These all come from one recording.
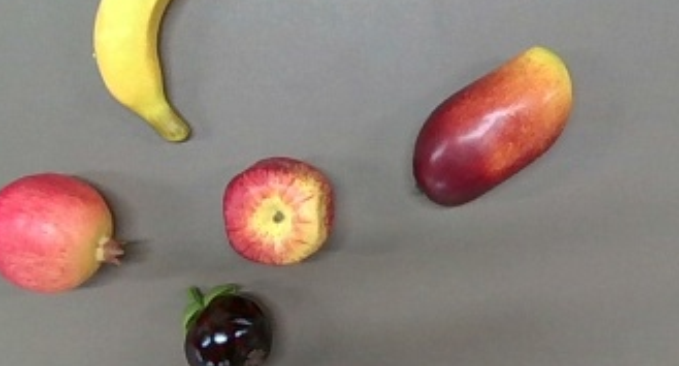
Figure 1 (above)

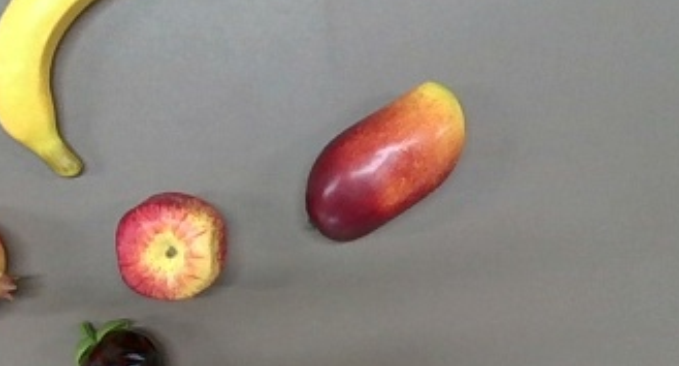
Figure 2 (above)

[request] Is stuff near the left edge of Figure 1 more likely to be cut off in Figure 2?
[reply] Yes.
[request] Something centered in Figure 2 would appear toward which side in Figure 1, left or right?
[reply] Right.
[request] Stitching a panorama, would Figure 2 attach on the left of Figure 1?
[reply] No.
